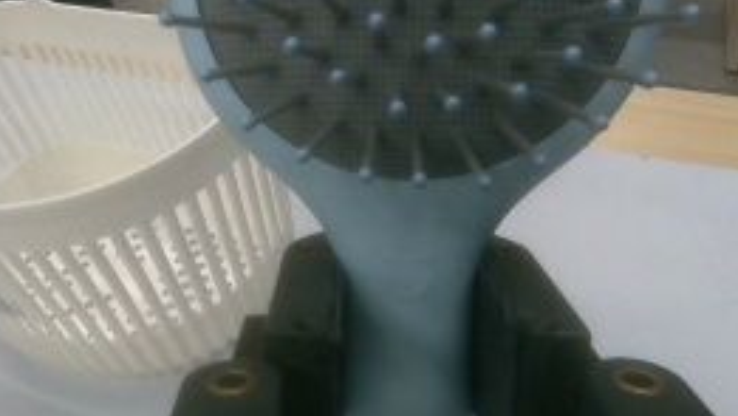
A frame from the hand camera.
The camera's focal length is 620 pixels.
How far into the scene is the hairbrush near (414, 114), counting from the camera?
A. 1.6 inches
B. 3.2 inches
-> B
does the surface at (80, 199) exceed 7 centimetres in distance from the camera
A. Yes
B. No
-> A
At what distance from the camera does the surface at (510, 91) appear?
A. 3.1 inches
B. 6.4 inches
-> A
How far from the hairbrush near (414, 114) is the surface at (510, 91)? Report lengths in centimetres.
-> 1.2 centimetres.
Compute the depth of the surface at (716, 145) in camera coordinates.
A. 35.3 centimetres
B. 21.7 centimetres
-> A
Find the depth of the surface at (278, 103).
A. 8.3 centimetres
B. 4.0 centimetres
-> A
